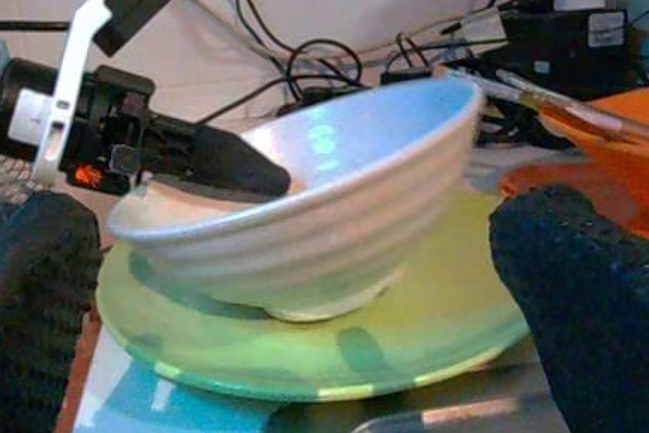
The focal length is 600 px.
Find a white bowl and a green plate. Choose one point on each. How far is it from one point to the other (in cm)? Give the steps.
White bowl: at (352, 214), depth ≈ 20.0 cm
Green plate: at (449, 316), depth ≈ 24.2 cm
Gap in the image plane ≈ 6.4 cm
Depth gap = 24.2 - 20.0 = 4.2 cm
Total distance = √(gap in the image plane² + depth gap²) = √(6.4² + 4.2²) = 7.7 cm
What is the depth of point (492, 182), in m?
0.460
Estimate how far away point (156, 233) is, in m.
0.215
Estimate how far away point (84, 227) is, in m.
0.093
